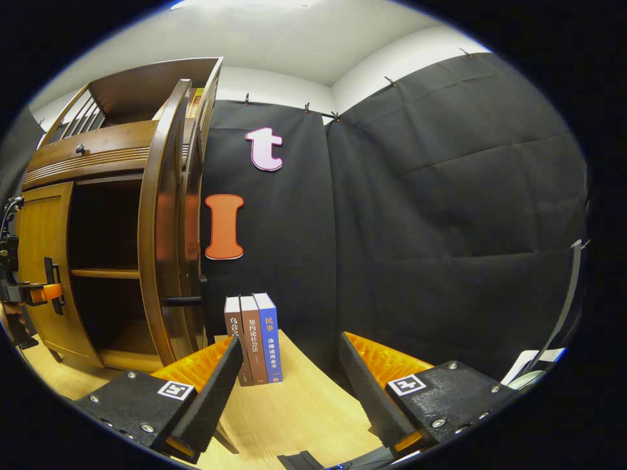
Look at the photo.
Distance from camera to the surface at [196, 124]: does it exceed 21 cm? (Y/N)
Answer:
Y.
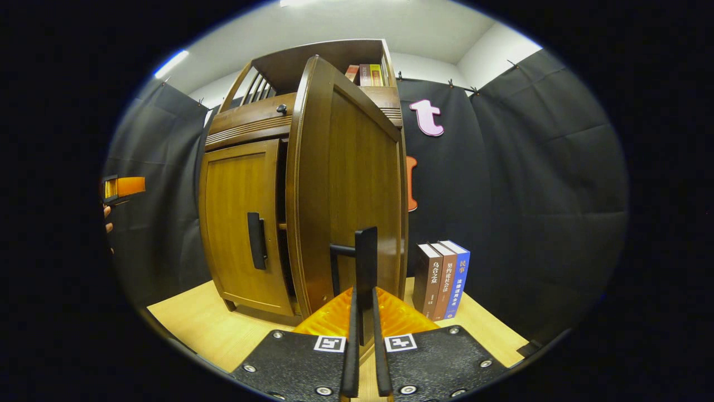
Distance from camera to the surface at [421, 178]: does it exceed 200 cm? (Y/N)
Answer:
N.
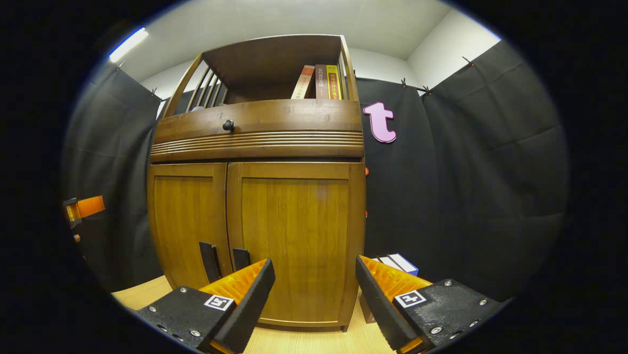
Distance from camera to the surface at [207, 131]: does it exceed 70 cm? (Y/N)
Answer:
N.
